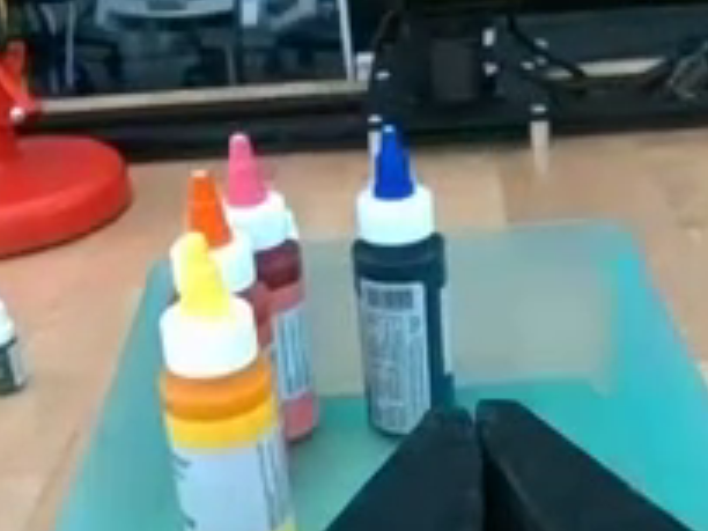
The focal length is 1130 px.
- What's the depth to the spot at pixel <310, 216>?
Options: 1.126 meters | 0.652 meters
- 0.652 meters
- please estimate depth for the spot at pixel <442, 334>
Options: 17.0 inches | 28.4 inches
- 17.0 inches
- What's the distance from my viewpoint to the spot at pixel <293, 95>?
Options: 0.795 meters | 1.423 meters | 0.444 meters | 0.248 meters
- 0.795 meters
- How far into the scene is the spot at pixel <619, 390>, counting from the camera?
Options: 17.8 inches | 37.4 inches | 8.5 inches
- 17.8 inches
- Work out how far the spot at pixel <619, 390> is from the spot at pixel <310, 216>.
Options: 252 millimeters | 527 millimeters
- 252 millimeters
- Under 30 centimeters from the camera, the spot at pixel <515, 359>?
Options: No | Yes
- No
